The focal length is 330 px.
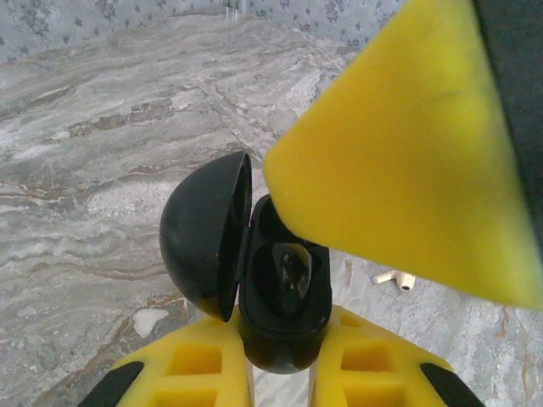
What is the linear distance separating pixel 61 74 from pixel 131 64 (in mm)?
90

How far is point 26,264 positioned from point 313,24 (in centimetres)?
67.6

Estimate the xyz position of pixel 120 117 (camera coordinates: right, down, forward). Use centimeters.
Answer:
(-17.1, -9.9, 37.9)

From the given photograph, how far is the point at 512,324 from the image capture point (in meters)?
0.250

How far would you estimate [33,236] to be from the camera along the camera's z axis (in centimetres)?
25.3

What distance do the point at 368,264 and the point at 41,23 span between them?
0.541 meters

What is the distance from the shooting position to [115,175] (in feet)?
1.021

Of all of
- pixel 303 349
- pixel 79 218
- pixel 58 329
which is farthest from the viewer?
pixel 79 218

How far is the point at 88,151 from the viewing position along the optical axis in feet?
1.086

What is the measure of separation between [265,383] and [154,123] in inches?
11.72

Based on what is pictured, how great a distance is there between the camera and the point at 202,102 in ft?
1.390

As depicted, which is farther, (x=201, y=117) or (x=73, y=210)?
(x=201, y=117)

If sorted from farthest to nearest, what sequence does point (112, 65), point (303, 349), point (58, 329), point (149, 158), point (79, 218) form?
point (112, 65), point (149, 158), point (79, 218), point (58, 329), point (303, 349)

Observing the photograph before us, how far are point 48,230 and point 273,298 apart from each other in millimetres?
258

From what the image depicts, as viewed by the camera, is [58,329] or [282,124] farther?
[282,124]

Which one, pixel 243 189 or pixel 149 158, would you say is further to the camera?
pixel 149 158

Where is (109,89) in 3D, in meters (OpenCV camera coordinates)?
(-0.205, -0.145, 0.420)

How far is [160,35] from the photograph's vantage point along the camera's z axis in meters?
0.565

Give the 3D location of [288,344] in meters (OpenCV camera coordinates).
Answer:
(0.004, 0.029, 0.067)

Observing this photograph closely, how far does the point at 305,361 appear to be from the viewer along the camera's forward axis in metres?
0.072

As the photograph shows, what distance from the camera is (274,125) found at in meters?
0.404

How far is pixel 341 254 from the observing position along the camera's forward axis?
0.279 metres
